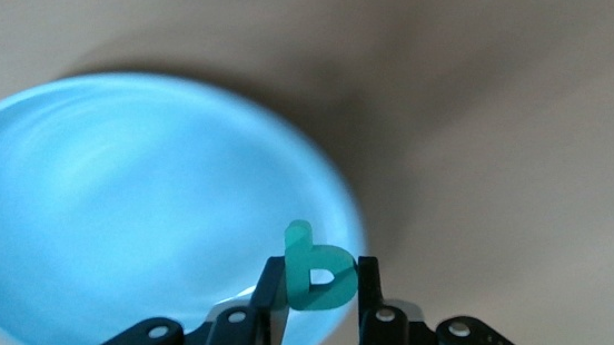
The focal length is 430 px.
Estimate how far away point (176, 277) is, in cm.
23.4
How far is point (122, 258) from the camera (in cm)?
22.7
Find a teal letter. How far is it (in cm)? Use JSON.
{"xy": [304, 257], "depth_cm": 14.8}
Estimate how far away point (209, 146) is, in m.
0.199
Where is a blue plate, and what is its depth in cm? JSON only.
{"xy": [146, 191], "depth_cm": 21.0}
